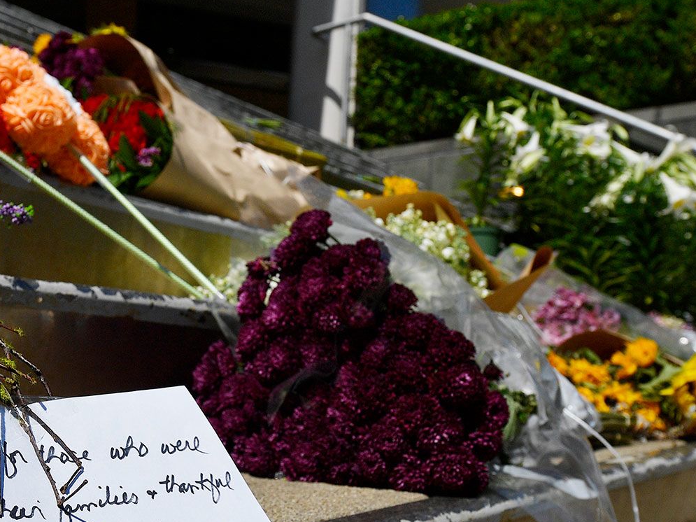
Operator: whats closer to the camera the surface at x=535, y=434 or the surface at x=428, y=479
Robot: the surface at x=428, y=479
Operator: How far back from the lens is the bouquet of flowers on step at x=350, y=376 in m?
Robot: 0.697 meters
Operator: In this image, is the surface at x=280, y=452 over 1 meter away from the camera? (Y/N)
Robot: N
